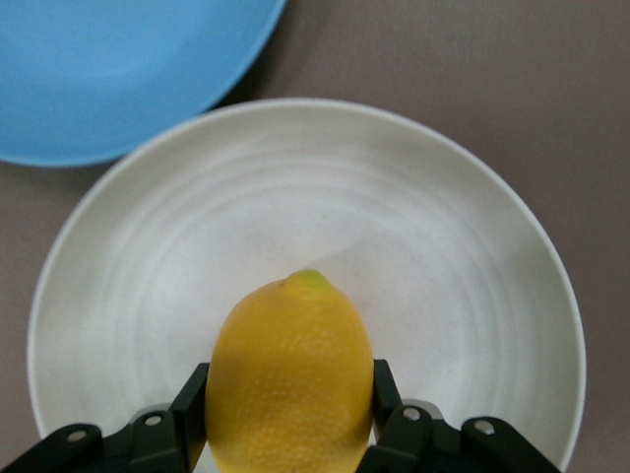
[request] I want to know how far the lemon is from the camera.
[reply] The image puts the lemon at a depth of 11.7 cm.
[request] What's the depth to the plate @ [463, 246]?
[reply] From the viewpoint of this photo, the plate @ [463, 246] is 15.5 cm away.
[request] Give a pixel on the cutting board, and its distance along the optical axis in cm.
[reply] This photo doesn't show any cutting board.
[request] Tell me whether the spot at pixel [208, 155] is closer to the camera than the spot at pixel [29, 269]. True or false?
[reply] true
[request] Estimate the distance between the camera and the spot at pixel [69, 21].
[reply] The z-distance from the camera to the spot at pixel [69, 21] is 16.2 cm.
